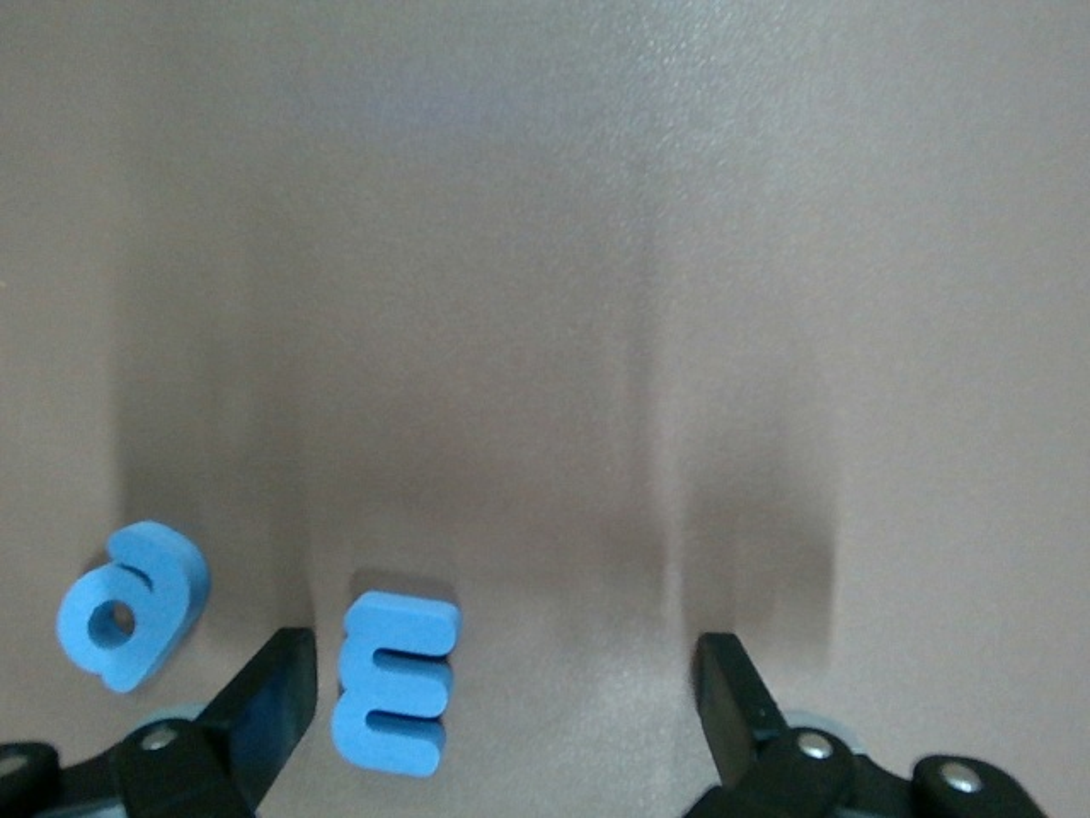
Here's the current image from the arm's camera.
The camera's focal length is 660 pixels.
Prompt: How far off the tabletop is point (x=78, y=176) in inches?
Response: 0.0 inches

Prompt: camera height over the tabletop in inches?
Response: 5.6 inches

